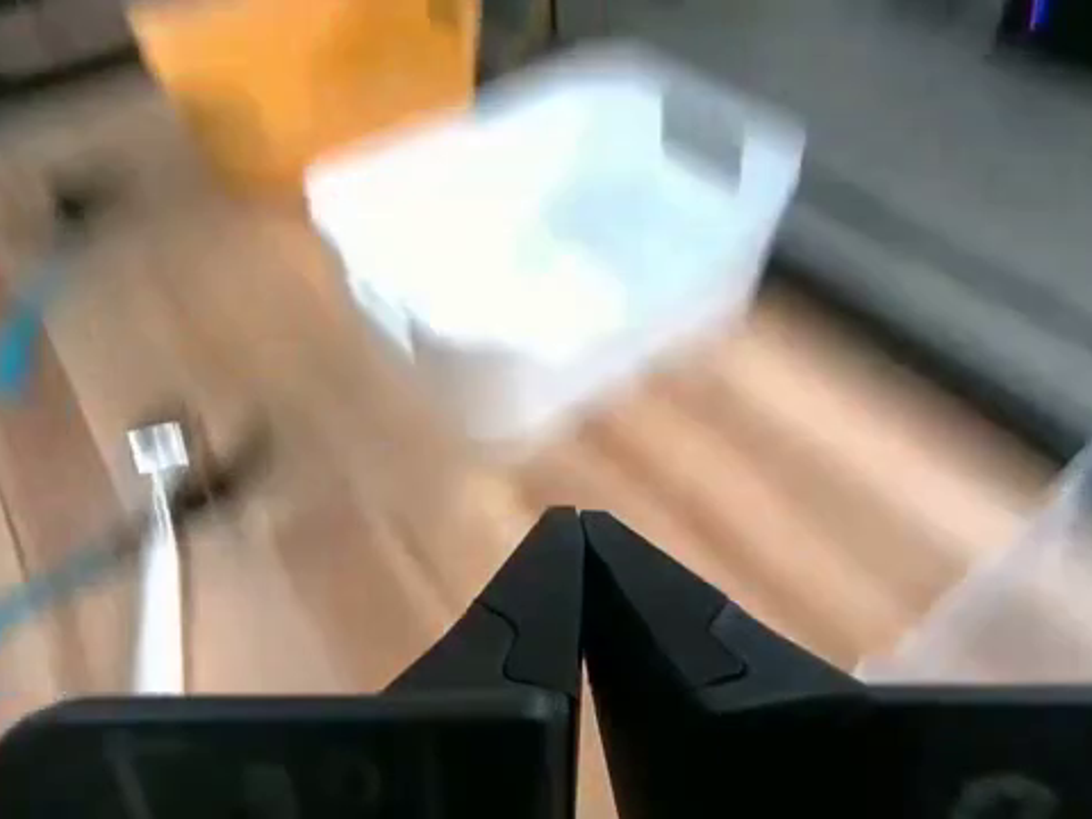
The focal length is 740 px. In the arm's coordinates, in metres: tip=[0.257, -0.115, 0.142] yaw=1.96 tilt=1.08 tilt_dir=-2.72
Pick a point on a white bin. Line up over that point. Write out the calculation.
White bin: at (544, 226)
Going straight down, the gripper lands at: (579, 809)
Offset right in the picture ≈ -0.004 m
Offset up in the picture ≈ 0.291 m
Picture right, in the arm's axes = (cos(yaw), sin(yaw)) = (cos(1.96), sin(1.96)) = (-0.379, 0.925)
Picture up, in the arm's axes = (-sin(yaw), cos(yaw)) = (-0.925, -0.379)
Move = offset right × picture right + offset up × picture up = -0.004 × (-0.379, 0.925) + 0.291 × (-0.925, -0.379) = (-0.268, -0.114) m
Goal = tip + move = (0.257, -0.115) + (-0.268, -0.114) = (-0.011, -0.229) m
Distance to move = √((-0.268)² + (-0.114)²) = 0.291 m
Lined up before moving (within 0.02 m)? 0.291 ≥ 0.02, so no
